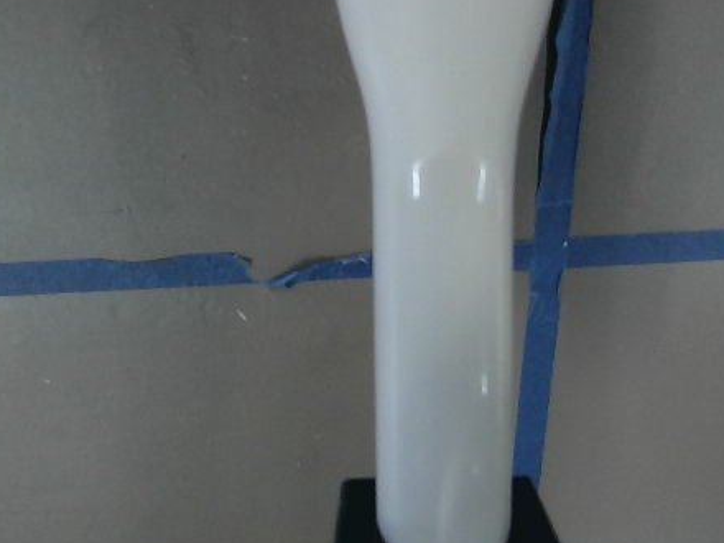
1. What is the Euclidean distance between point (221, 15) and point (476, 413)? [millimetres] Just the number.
109
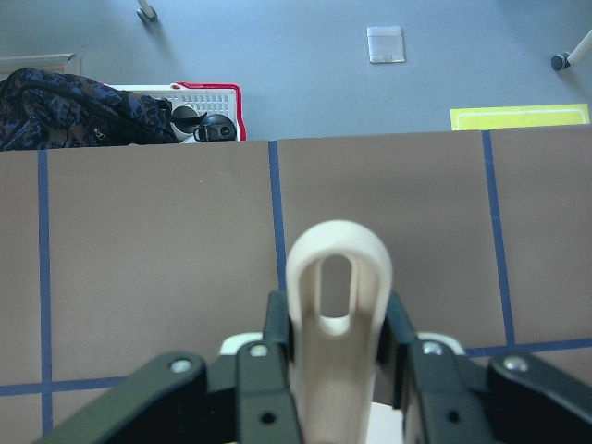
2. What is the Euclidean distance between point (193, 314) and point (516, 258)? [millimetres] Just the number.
338
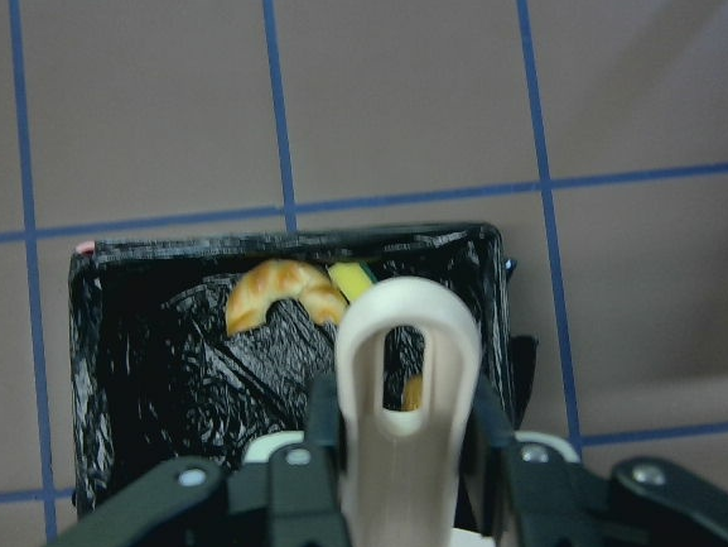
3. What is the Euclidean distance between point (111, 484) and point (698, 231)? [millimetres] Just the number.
549
